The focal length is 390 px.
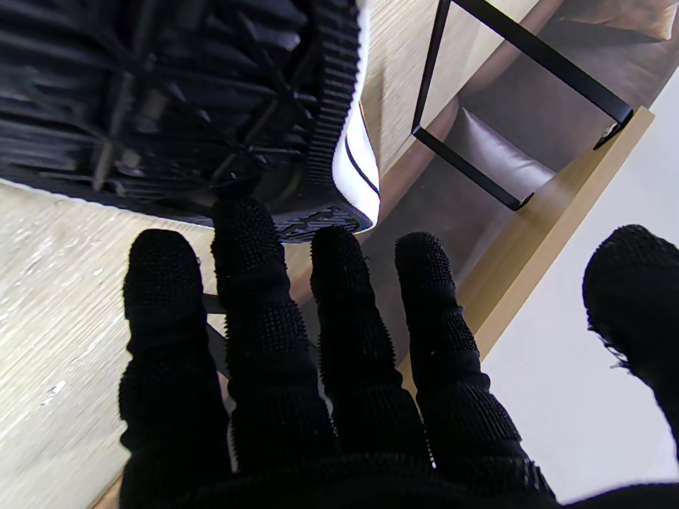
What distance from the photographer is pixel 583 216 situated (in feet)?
0.757

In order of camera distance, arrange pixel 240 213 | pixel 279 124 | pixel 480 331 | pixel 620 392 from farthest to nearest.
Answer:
pixel 620 392, pixel 480 331, pixel 240 213, pixel 279 124

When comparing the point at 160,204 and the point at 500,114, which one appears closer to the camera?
the point at 160,204

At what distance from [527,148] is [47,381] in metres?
0.515

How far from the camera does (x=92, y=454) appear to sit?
31.2 cm

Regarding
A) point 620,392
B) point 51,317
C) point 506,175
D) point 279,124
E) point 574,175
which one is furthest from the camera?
point 506,175

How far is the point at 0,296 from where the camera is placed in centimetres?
13.7

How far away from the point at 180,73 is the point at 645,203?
55.4cm

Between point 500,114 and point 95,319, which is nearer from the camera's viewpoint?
point 95,319

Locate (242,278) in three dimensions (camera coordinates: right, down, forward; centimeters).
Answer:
(-2.1, 0.5, 8.6)

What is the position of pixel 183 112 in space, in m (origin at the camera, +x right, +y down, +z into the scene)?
(-0.024, -0.022, 0.062)

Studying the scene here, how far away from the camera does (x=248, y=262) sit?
87mm

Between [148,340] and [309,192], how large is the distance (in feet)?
0.172

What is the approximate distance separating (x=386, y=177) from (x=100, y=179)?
412 mm

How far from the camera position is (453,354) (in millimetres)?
101

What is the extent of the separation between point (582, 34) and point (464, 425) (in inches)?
25.02

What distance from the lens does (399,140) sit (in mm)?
411

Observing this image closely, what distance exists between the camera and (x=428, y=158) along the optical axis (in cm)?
48.3

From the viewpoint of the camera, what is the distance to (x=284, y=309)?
0.284 ft

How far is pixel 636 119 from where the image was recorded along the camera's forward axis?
23.9 cm

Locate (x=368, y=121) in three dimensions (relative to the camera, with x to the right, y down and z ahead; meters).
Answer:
(0.023, -0.104, 0.302)

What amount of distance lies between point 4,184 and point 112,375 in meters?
0.171

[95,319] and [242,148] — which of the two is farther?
[95,319]
